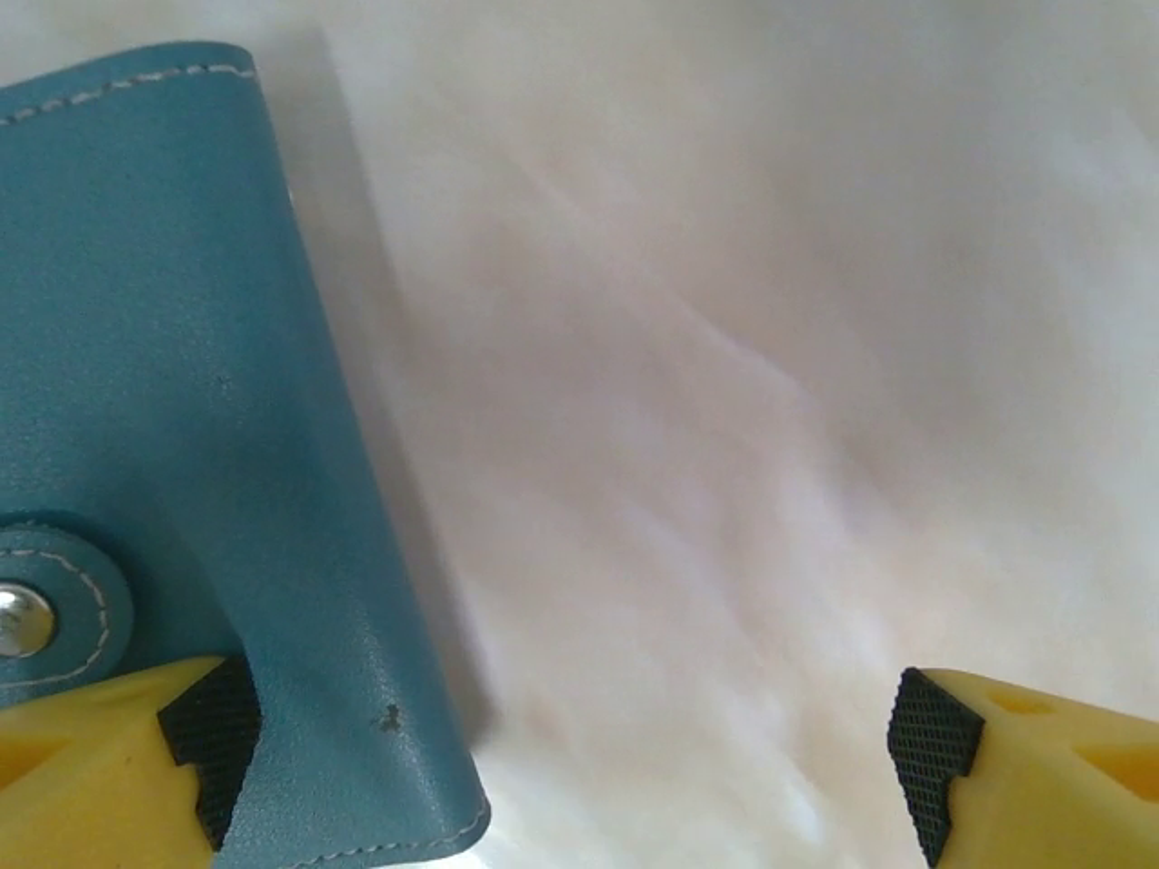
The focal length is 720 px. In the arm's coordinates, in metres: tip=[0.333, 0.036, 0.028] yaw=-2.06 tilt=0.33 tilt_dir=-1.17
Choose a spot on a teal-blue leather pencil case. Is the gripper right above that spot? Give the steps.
Teal-blue leather pencil case: at (163, 417)
Where the gripper would land: (550, 640)
Offset right in the picture ~ -0.049 m
Offset up in the picture ~ 0.039 m
Picture right, in the arm's axes = (cos(yaw), sin(yaw)) = (cos(-2.06), sin(-2.06)) = (-0.470, -0.883)
Picture up, in the arm's axes = (-sin(yaw), cos(yaw)) = (0.883, -0.470)
Move = offset right * picture right + offset up * picture up = -0.049 * (-0.470, -0.883) + 0.039 * (0.883, -0.470) = (0.057, 0.025) m
Target = tip + move = (0.333, 0.036) + (0.057, 0.025) = (0.390, 0.061) m
Length of the move = sqrt(0.057**2 + 0.025**2) = 0.062 m
Lined up (within 0.02 m)? 0.062 >= 0.02, so no
